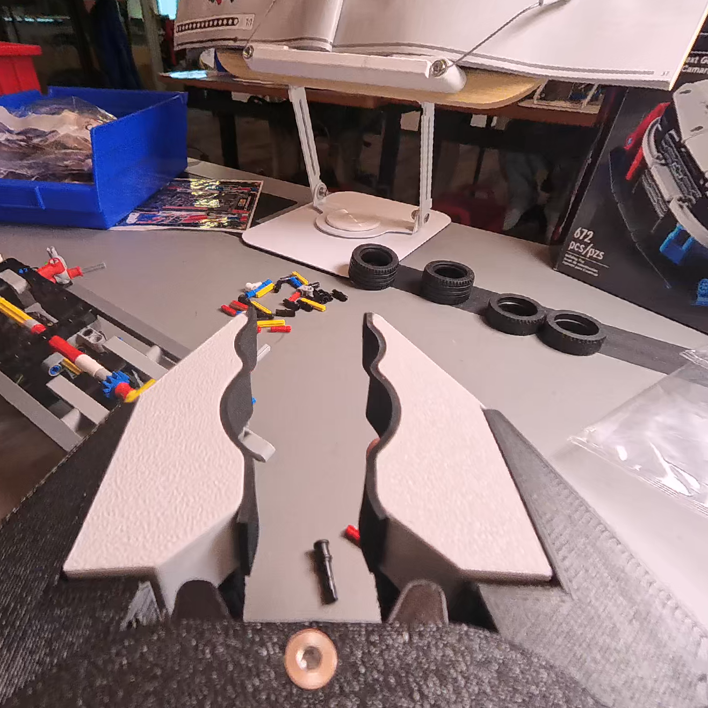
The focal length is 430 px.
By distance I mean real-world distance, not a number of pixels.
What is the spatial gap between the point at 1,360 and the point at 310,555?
0.575 ft

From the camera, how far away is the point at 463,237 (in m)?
0.51

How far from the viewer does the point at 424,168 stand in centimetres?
43.7

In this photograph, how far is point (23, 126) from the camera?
49.3 centimetres

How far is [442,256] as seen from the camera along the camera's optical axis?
18.25 inches

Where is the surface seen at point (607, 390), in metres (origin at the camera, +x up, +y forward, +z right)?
(-0.024, 0.306, 0.165)

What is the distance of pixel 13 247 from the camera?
406 millimetres

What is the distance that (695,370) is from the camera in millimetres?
293

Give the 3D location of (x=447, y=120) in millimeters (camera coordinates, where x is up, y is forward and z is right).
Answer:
(841, 1607, 321)

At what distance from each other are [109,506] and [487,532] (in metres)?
0.06

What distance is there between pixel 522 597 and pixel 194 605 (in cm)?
4.5

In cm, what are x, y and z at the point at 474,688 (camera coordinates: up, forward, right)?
(-3.6, 4.9, 1.3)

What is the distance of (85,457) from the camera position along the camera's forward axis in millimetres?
76

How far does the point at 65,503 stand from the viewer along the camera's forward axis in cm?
6.7

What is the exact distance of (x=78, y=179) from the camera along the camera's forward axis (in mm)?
482

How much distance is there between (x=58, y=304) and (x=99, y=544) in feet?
0.70
